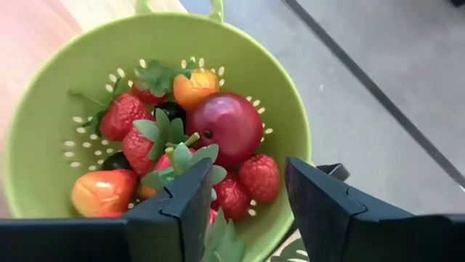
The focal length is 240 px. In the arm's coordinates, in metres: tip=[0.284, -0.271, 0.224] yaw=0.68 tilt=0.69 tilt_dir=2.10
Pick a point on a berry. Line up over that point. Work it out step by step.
Berry: at (259, 170)
Going straight down, the gripper lands at: (243, 177)
Offset right in the picture ~ 0.008 m
Offset up in the picture ~ 0.004 m
Picture right, in the arm's axes = (cos(yaw), sin(yaw)) = (cos(0.68), sin(0.68)) = (0.778, 0.629)
Picture up, in the arm's axes = (-sin(yaw), cos(yaw)) = (-0.629, 0.778)
Move = offset right * picture right + offset up * picture up = 0.008 * (0.778, 0.629) + 0.004 * (-0.629, 0.778) = (0.004, 0.008) m
Goal = tip + move = (0.284, -0.271) + (0.004, 0.008) = (0.288, -0.263) m
Distance to move = sqrt(0.004**2 + 0.008**2) = 0.009 m
Lined up to begin with (within 0.02 m)? 0.009 < 0.02, so yes
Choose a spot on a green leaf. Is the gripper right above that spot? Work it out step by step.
Green leaf: at (146, 126)
Going straight down, the gripper lands at: (243, 177)
Offset right in the picture ~ -0.055 m
Offset up in the picture ~ 0.026 m
Picture right, in the arm's axes = (cos(yaw), sin(yaw)) = (cos(0.68), sin(0.68)) = (0.778, 0.629)
Picture up, in the arm's axes = (-sin(yaw), cos(yaw)) = (-0.629, 0.778)
Move = offset right * picture right + offset up * picture up = -0.055 * (0.778, 0.629) + 0.026 * (-0.629, 0.778) = (-0.059, -0.014) m
Goal = tip + move = (0.284, -0.271) + (-0.059, -0.014) = (0.225, -0.285) m
Distance to move = sqrt((-0.059)**2 + (-0.014)**2) = 0.061 m
Lined up (within 0.02 m)? 0.061 >= 0.02, so no
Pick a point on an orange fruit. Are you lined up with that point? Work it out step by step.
Orange fruit: at (192, 89)
Going straight down, the gripper lands at: (243, 177)
Offset right in the picture ~ -0.032 m
Offset up in the picture ~ 0.056 m
Picture right, in the arm's axes = (cos(yaw), sin(yaw)) = (cos(0.68), sin(0.68)) = (0.778, 0.629)
Picture up, in the arm's axes = (-sin(yaw), cos(yaw)) = (-0.629, 0.778)
Move = offset right * picture right + offset up * picture up = -0.032 * (0.778, 0.629) + 0.056 * (-0.629, 0.778) = (-0.060, 0.023) m
Goal = tip + move = (0.284, -0.271) + (-0.060, 0.023) = (0.224, -0.248) m
Distance to move = sqrt((-0.060)**2 + 0.023**2) = 0.064 m
Lined up (within 0.02 m)? 0.064 >= 0.02, so no
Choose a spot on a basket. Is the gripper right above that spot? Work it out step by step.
Basket: at (55, 150)
Going straight down, the gripper lands at: (243, 177)
Offset right in the picture ~ -0.106 m
Offset up in the picture ~ 0.014 m
Picture right, in the arm's axes = (cos(yaw), sin(yaw)) = (cos(0.68), sin(0.68)) = (0.778, 0.629)
Picture up, in the arm's axes = (-sin(yaw), cos(yaw)) = (-0.629, 0.778)
Move = offset right * picture right + offset up * picture up = -0.106 * (0.778, 0.629) + 0.014 * (-0.629, 0.778) = (-0.091, -0.056) m
Goal = tip + move = (0.284, -0.271) + (-0.091, -0.056) = (0.193, -0.327) m
Distance to move = sqrt((-0.091)**2 + (-0.056)**2) = 0.107 m
Lined up (within 0.02 m)? 0.107 >= 0.02, so no
